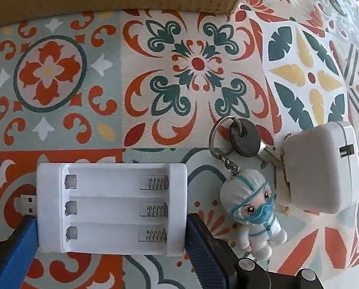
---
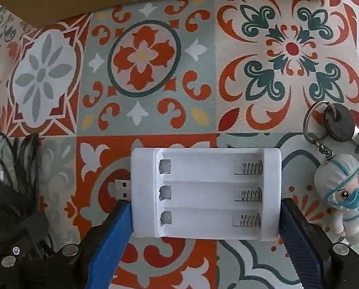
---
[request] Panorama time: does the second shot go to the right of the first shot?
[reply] No
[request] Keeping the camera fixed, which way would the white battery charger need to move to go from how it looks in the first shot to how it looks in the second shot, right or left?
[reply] Right
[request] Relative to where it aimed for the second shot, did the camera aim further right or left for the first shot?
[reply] Right
